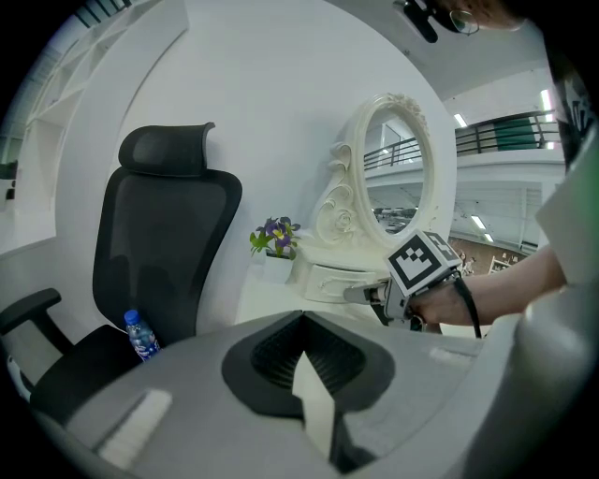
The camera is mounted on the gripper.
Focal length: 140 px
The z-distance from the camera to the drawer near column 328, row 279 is 31.0 cm.
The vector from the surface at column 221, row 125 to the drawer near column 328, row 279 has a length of 57.3 cm.
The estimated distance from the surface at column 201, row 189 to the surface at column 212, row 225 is 10.3 cm.
